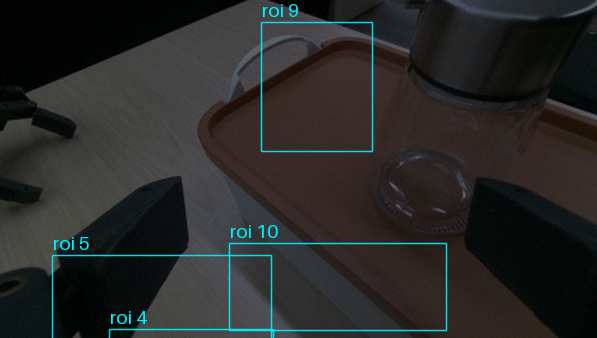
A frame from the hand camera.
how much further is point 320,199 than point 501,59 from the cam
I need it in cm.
8.3 centimetres.
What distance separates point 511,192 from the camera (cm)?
8.1 centimetres.
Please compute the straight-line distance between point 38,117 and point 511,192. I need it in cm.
43.6 centimetres.
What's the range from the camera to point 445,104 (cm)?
11.2 centimetres.
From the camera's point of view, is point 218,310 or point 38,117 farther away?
Point 38,117.
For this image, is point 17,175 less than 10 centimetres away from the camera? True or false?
False.
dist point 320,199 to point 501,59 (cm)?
10.9 centimetres.
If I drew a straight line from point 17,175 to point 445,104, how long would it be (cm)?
42.3 centimetres.
